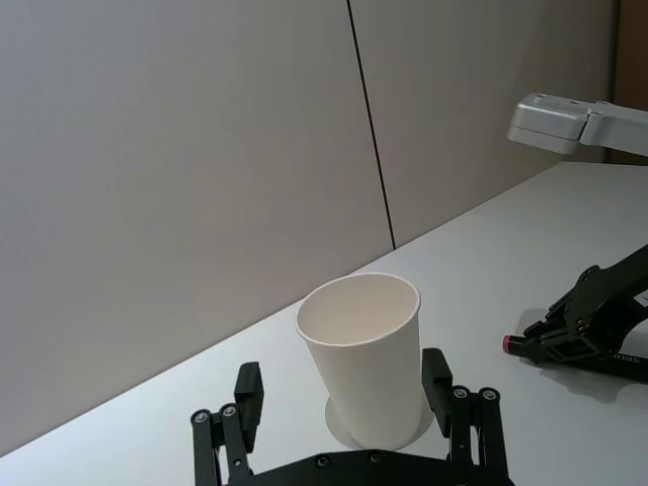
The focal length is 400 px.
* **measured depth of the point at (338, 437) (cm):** 32
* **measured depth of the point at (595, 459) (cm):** 26
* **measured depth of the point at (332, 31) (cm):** 47
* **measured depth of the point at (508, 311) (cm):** 41
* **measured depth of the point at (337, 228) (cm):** 54
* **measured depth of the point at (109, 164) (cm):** 38
